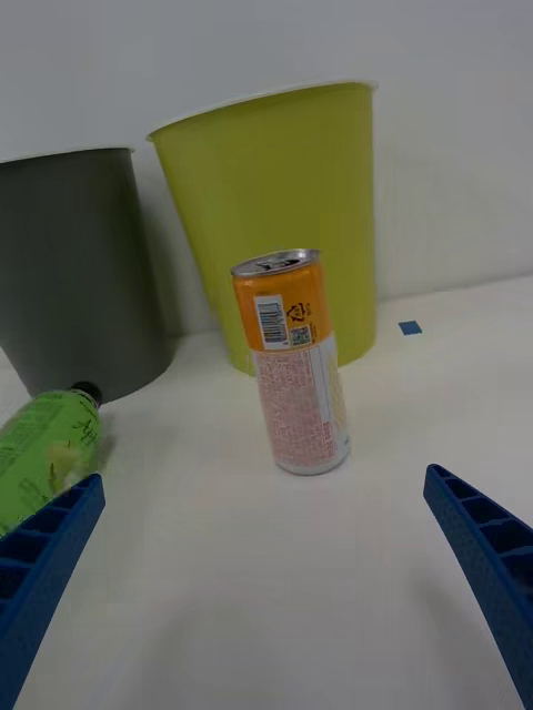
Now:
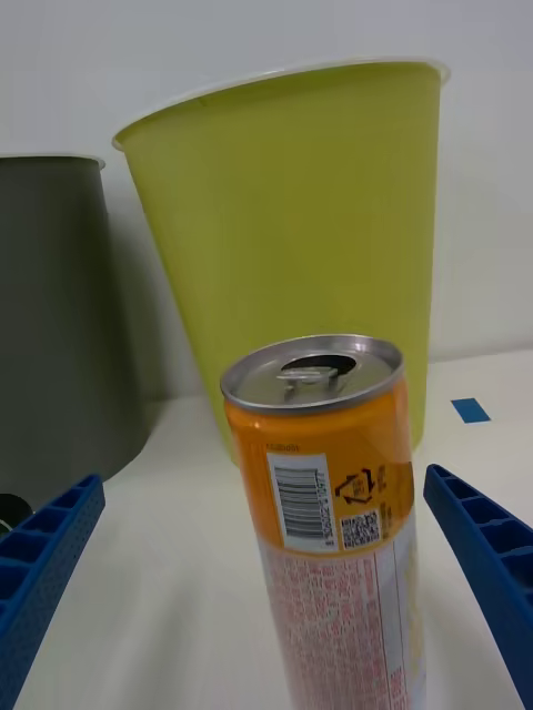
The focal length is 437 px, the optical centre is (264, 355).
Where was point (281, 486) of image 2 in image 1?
[261, 314]
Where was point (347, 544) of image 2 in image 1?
[294, 343]
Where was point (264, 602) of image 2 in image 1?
[260, 432]
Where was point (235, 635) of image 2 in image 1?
[242, 445]
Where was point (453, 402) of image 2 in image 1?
[399, 323]
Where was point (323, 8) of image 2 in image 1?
[294, 26]
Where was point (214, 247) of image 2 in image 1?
[221, 208]
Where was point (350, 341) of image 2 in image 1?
[296, 252]
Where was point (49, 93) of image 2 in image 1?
[87, 96]
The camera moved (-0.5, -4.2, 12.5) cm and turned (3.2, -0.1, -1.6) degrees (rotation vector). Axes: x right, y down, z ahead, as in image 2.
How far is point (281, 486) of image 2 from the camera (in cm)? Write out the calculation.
Match in image 1: (261, 314)
Lens distortion: small
With the camera's turn undone = (261, 314) rotated by (-3.2, 0.1, 1.6) degrees = (263, 338)
Disparity in y = 338 - 486 = -148 px
Pixels from centre = 338 - 355 = -17 px
Depth = (focal length × move down - pixels from centre × move ahead) / disparity = (437 × (-4.2) - (-17) × 12.5) / (-148) = (-1835.4 - (-212.5)) / (-148) = -1622.9 / (-148) = 11.0 cm
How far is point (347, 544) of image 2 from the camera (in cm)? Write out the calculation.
Match in image 1: (294, 343)
Lens distortion: small
With the camera's turn undone = (294, 343) rotated by (-3.2, 0.1, 1.6) degrees = (295, 368)
Disparity in y = 368 - 544 = -176 px
Pixels from centre = 368 - 355 = 13 px
Depth = (focal length × move down - pixels from centre × move ahead) / disparity = (437 × (-4.2) - 13 × 12.5) / (-176) = (-1835.4 - 162.5) / (-176) = -1997.9 / (-176) = 11.4 cm
